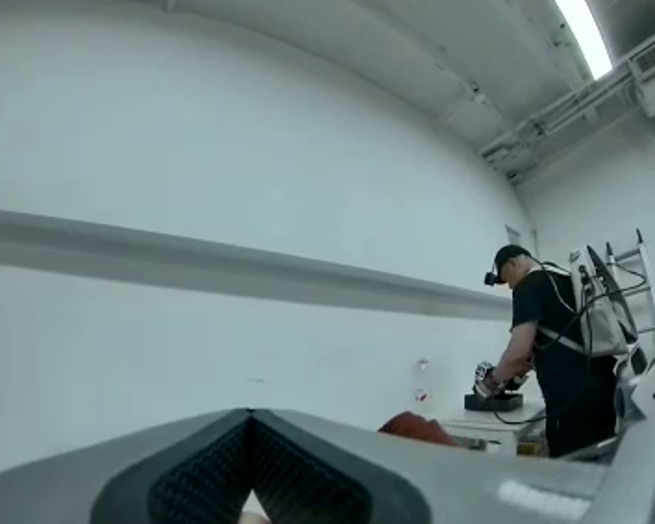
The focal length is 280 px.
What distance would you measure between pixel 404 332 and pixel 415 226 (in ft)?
1.925

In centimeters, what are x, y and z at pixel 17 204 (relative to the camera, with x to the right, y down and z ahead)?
(-93.9, -19.8, 51.6)

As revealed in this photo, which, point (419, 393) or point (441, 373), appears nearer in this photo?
point (419, 393)

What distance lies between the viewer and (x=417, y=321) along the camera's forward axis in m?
1.613

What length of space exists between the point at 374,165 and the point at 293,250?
32.29 inches

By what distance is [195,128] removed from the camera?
988mm

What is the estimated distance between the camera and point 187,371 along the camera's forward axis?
842 millimetres

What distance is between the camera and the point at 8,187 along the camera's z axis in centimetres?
50.2

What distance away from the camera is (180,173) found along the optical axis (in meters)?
0.897

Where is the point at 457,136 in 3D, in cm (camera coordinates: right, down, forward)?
(126.8, -116.0, 255.5)

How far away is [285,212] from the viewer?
1.123m

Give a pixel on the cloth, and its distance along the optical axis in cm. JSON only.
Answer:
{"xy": [415, 424], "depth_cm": 19.0}

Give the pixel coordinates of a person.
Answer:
(559, 349)

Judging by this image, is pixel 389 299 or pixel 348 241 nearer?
pixel 348 241

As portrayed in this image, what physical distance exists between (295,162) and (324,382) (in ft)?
3.231

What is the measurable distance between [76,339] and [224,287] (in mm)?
569

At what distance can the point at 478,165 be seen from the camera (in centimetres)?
266.6

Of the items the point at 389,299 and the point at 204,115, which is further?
the point at 389,299

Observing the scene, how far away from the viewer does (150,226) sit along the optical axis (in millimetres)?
777
